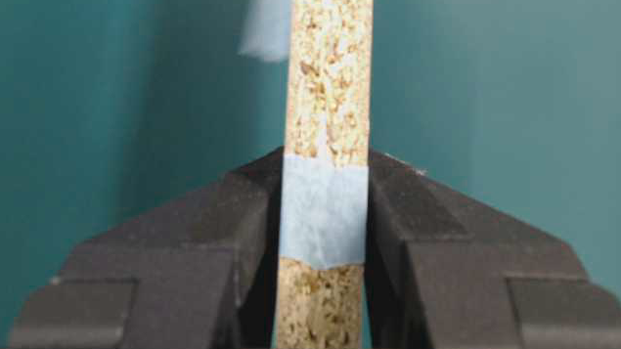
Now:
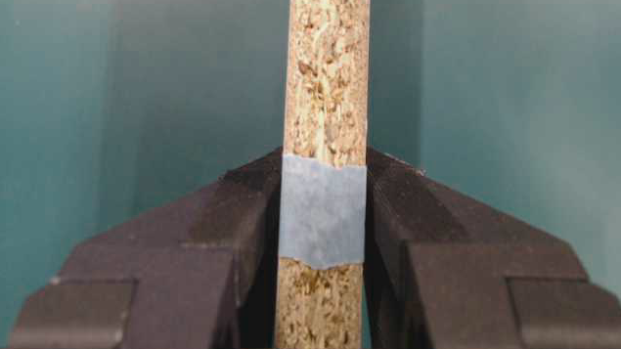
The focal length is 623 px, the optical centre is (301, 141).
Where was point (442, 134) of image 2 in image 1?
out of view
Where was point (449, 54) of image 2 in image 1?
out of view
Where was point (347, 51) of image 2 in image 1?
moved
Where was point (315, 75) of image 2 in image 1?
moved
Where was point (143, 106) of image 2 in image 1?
out of view
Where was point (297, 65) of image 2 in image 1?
moved
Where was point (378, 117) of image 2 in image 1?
out of view
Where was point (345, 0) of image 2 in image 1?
moved
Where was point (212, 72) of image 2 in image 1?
out of view
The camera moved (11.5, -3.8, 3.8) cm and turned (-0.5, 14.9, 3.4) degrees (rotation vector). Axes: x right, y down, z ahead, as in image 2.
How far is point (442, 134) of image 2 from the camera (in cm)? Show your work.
Same point in image 1: out of view, so can't triangulate
Depth ≈ 17.9 cm
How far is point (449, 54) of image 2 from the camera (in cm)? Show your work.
Same point in image 1: out of view, so can't triangulate
Depth ≈ 18.4 cm
